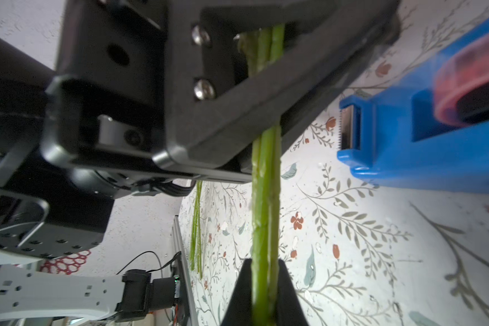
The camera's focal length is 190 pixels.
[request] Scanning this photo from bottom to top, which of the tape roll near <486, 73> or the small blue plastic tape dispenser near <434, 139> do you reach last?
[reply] the tape roll
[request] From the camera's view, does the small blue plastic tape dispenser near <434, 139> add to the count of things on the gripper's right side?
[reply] yes
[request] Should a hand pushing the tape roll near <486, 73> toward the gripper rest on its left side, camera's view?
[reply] no
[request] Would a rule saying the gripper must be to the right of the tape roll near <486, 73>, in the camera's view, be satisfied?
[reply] no
